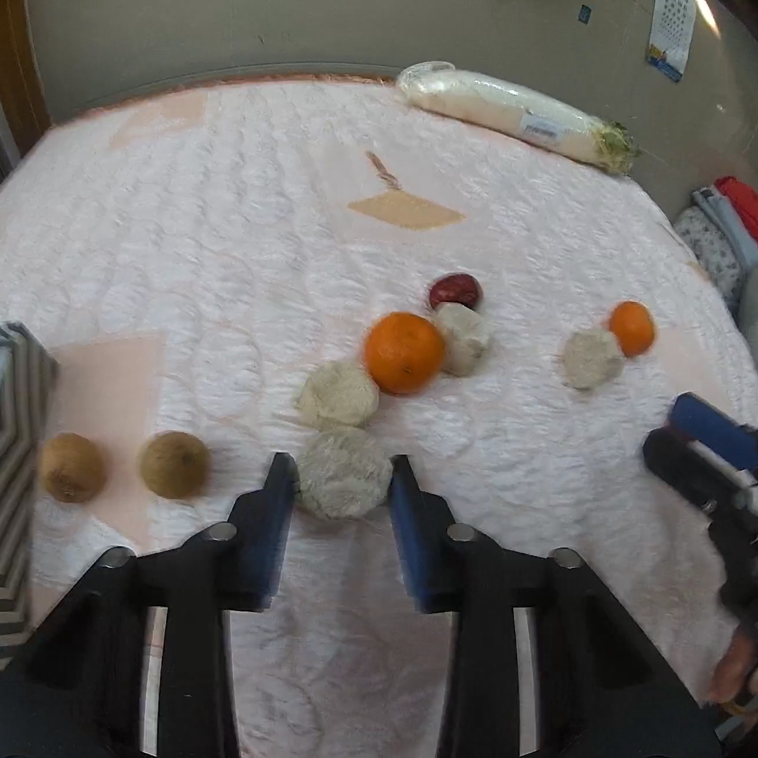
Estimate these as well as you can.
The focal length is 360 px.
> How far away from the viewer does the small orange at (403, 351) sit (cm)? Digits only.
13
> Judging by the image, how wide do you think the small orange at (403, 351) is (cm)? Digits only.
3
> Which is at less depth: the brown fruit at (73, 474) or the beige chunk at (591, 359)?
brown fruit
